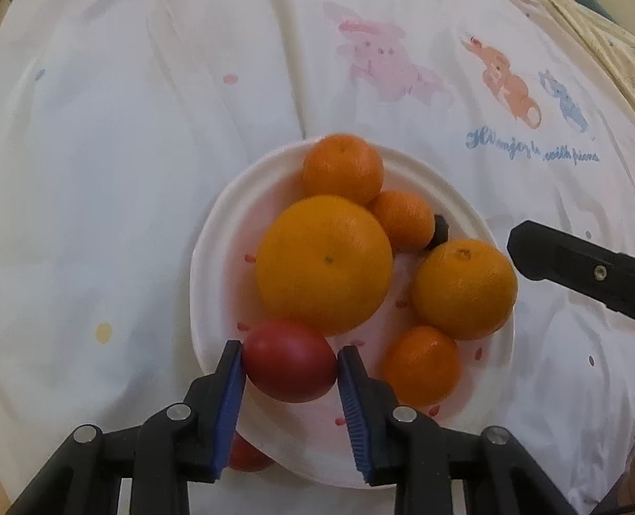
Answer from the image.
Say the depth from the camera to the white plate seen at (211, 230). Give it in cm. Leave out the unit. 14.4
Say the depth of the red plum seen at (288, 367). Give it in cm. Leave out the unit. 10.3
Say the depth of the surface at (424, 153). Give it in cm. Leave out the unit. 22.3
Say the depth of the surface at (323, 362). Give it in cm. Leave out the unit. 10.8
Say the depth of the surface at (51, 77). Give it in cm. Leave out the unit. 13.0
